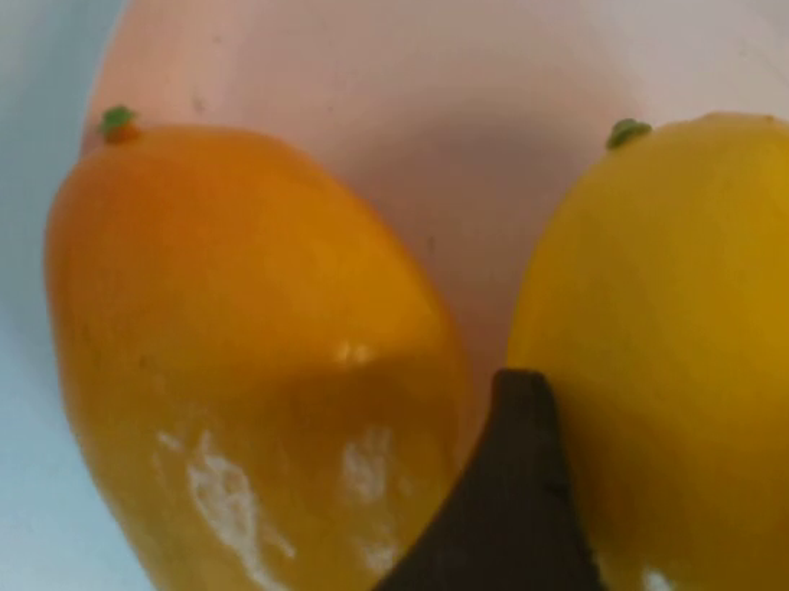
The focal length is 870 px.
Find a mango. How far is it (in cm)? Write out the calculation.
Pixel: (261, 361)
Edge pixels: (56, 350), (460, 350)
Size in the image = 460 - 56 = 404 px
Real size ≈ 6.7 cm
Distance from the camera = focal length * real size / size in the image = 870 * 6.7 / 404 = 14.4 cm
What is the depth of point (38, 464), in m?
0.222
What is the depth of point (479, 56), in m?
0.176
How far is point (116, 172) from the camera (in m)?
0.145
